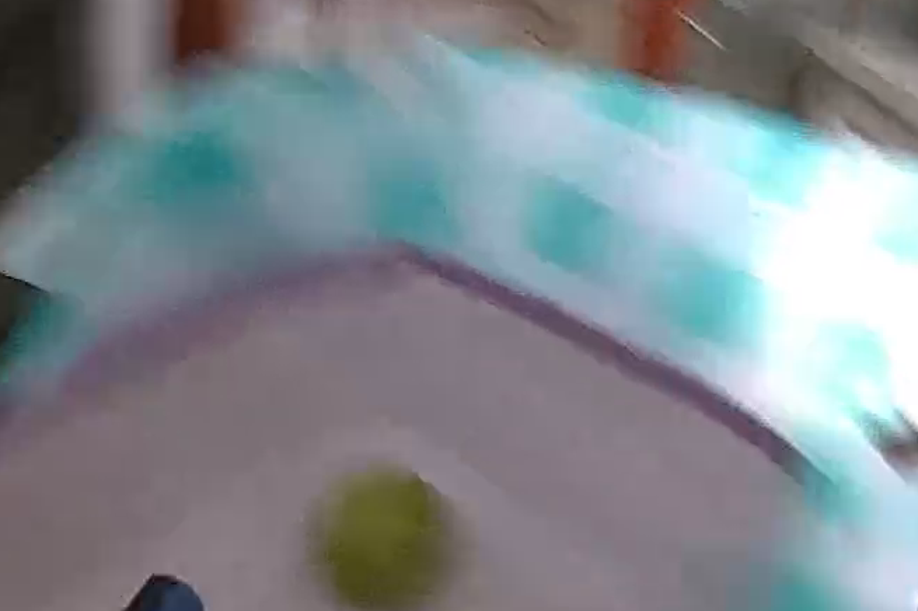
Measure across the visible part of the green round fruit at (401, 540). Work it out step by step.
Physical span ≈ 6.3 cm
Endpoints: (313, 540), (451, 540)
Span in the image = 451 - 313 = 138 px
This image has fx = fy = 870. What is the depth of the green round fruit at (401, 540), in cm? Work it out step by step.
Distance from the camera = focal length × physical span / span in the image = 870 × 6.3 / 138 = 39.7 cm
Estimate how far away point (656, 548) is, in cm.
44.8
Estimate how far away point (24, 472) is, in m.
0.32
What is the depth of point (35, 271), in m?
0.38
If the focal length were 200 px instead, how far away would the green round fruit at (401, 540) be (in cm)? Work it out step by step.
Distance from the camera = focal length × physical span / span in the image = 200 × 6.3 / 138 = 9.1 cm
